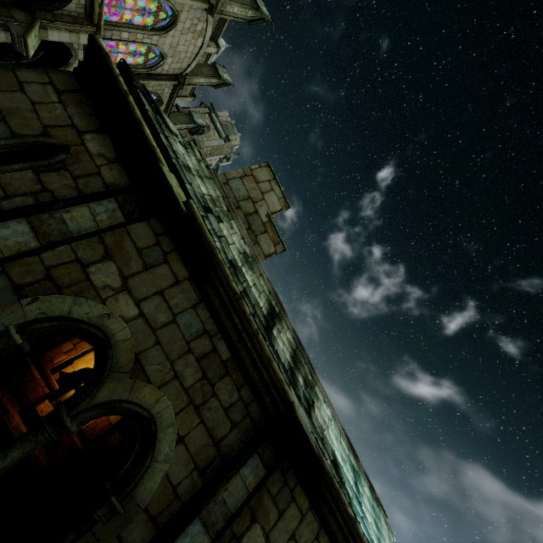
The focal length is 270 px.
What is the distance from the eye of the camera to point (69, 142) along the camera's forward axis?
10.8 feet

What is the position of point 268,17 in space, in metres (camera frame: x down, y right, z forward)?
(-17.97, -0.21, 19.20)

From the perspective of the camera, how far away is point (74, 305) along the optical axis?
2.88 m

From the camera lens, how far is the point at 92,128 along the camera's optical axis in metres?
3.47

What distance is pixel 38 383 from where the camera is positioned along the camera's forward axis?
11.3 meters

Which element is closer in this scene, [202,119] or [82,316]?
[82,316]

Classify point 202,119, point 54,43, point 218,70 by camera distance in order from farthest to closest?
point 202,119 → point 218,70 → point 54,43

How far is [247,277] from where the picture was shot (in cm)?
498

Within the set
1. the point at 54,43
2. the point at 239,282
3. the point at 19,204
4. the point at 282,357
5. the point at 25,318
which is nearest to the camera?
the point at 25,318

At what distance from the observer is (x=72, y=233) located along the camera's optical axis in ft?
9.94

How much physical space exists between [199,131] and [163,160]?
128 feet

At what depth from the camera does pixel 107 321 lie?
3.02 meters

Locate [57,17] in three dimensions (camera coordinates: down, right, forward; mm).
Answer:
(-10142, -8550, 10836)

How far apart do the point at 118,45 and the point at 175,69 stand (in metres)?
8.63

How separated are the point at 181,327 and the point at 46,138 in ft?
8.89

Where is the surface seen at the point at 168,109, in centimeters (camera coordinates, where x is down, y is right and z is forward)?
(-1425, -909, 2394)

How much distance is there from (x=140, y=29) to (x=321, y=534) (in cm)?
2358

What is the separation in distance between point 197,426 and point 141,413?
2.30 feet

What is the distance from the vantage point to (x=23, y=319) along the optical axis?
8.61 feet

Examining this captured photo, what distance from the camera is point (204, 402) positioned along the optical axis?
3.44m

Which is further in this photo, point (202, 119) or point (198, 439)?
point (202, 119)

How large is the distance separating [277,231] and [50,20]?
12998 mm

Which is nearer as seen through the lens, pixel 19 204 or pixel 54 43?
pixel 19 204
